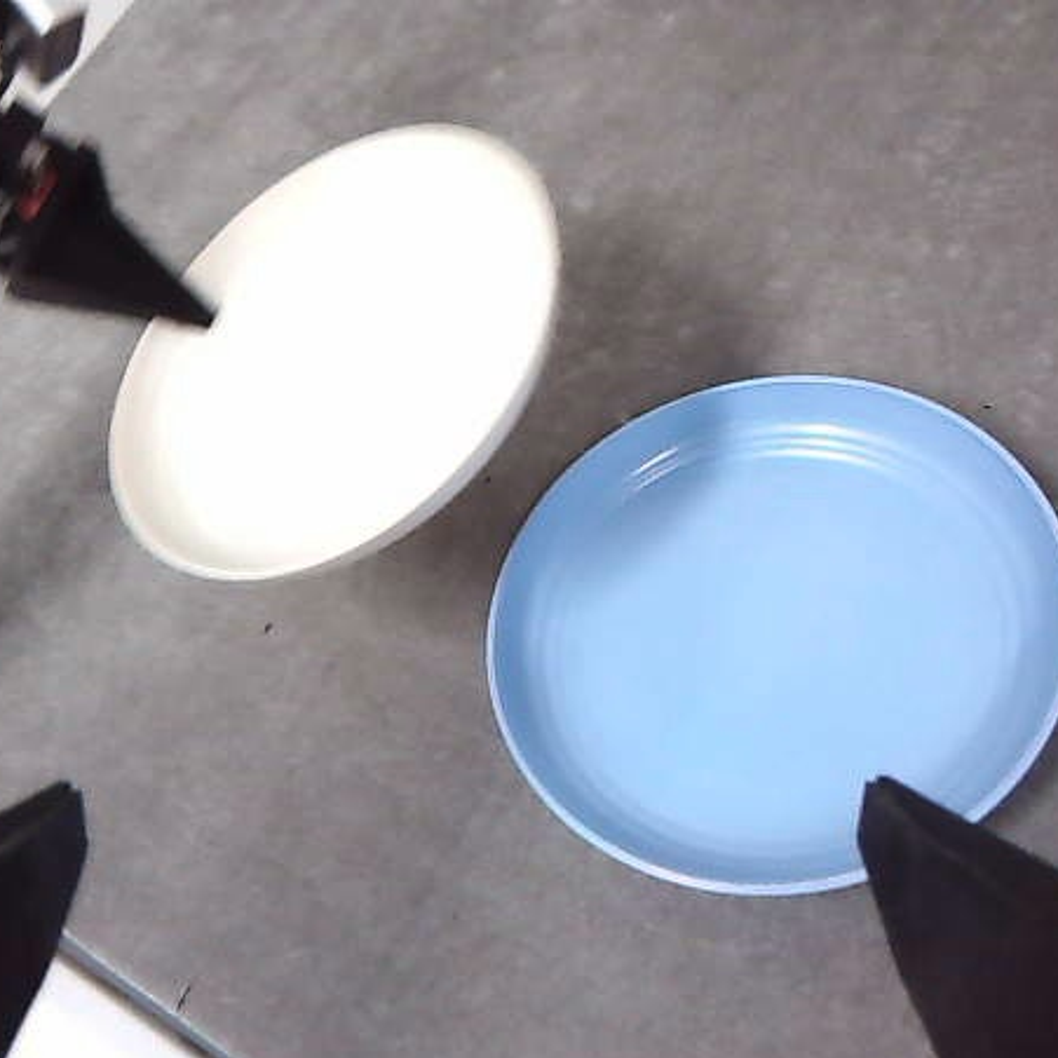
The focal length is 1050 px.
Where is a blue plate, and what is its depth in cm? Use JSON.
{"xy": [782, 625], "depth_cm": 38.4}
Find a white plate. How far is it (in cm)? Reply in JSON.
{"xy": [336, 353], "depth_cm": 40.8}
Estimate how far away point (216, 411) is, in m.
0.415
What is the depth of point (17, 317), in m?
0.695
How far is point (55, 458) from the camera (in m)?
0.605
